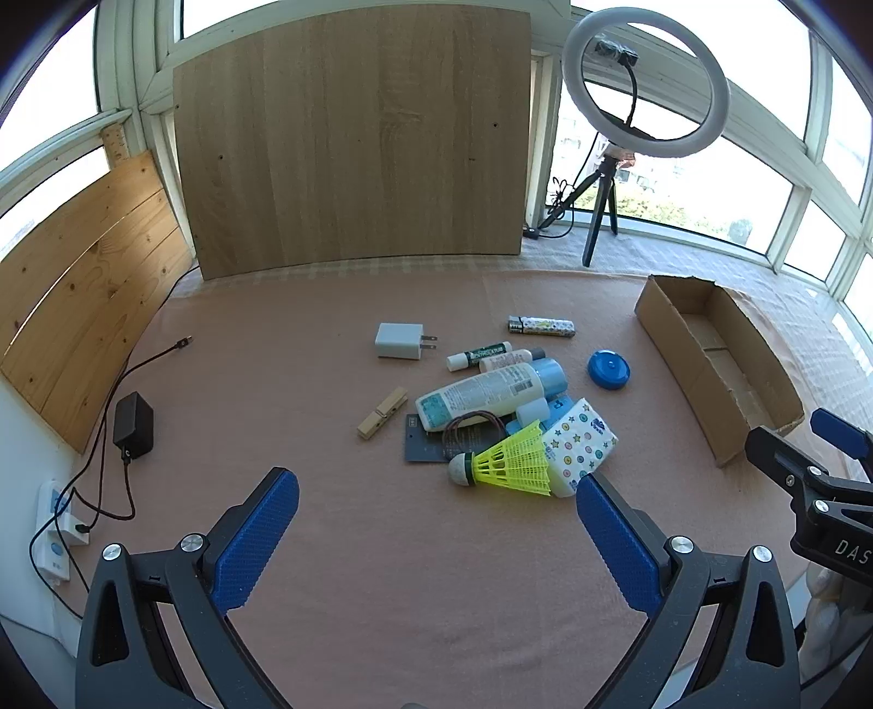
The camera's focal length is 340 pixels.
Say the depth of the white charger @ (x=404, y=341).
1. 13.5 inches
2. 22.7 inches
1

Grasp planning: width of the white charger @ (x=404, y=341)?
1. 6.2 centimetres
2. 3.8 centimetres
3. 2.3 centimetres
2

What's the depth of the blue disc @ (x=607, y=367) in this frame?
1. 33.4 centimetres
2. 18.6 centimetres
1

